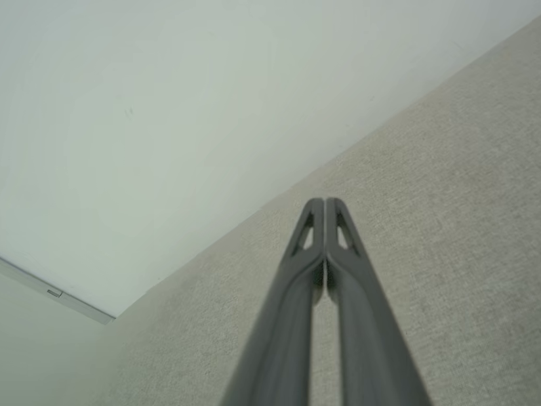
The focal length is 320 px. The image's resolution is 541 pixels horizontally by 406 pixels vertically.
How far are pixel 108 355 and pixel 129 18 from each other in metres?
0.550

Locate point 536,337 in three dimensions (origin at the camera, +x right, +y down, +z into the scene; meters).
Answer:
(0.128, 0.066, 0.139)

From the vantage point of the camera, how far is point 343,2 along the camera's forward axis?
0.485 metres

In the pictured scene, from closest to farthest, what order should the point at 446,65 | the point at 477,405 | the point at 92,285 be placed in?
the point at 477,405
the point at 446,65
the point at 92,285

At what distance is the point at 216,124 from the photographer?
2.104ft

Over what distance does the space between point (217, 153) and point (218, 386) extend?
0.471 meters

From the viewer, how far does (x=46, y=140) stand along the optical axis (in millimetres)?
725

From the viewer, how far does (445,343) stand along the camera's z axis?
0.168 m

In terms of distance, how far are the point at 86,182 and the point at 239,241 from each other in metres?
0.475

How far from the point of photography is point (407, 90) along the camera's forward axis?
0.544m

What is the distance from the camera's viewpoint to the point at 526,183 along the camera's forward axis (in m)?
0.189

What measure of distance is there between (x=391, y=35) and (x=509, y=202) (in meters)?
0.419

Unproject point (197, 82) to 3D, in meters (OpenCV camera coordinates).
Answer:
(-0.130, -0.219, 0.599)

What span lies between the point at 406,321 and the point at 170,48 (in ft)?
1.871

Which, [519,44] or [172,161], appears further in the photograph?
[172,161]

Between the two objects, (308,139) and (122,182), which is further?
(122,182)

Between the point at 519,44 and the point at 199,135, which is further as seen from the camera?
the point at 199,135

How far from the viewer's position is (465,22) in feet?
1.532

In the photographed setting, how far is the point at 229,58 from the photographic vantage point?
0.565 metres

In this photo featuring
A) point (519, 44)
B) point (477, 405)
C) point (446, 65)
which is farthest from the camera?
point (446, 65)

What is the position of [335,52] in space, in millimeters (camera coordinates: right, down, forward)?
(110, -257, 530)

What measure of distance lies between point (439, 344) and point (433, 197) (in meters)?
0.116

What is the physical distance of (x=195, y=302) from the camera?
44.1 centimetres
